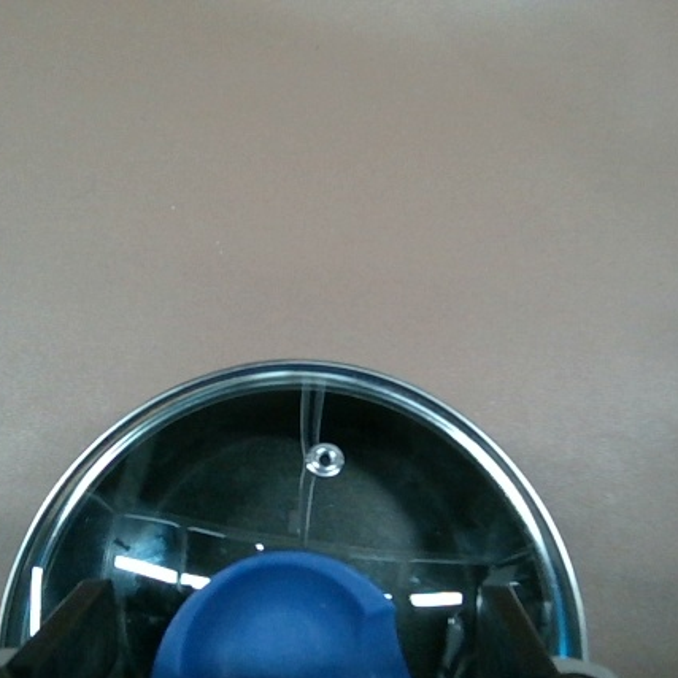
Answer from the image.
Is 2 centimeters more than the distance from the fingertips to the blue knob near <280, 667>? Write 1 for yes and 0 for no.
0
